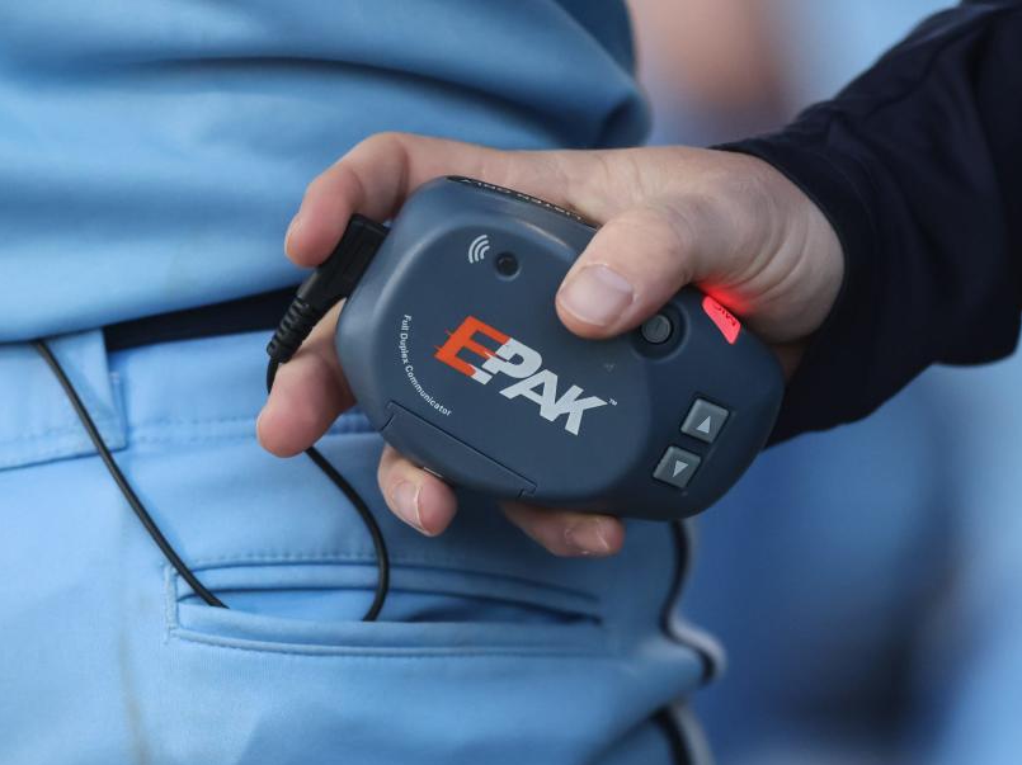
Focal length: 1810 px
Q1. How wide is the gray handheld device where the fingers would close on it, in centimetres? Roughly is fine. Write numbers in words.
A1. Six centimetres.

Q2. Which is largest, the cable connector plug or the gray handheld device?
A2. The gray handheld device.

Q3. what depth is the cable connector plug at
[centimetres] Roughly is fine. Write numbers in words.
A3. Thirty-six centimetres.

